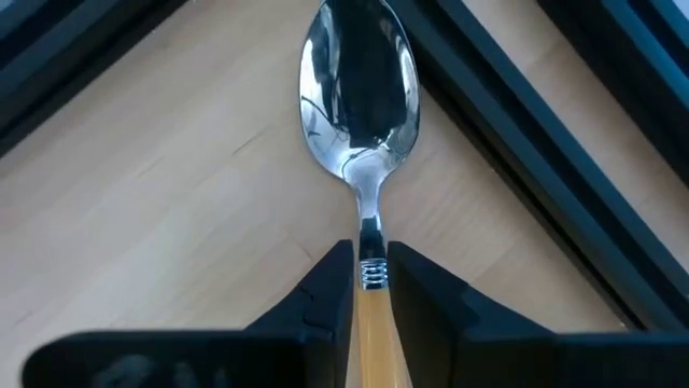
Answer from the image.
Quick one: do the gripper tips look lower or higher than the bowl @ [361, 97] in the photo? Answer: lower
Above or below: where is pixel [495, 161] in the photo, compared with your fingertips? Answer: above
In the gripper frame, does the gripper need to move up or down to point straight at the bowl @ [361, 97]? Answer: up
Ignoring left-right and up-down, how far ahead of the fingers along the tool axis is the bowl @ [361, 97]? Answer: 0.029 m
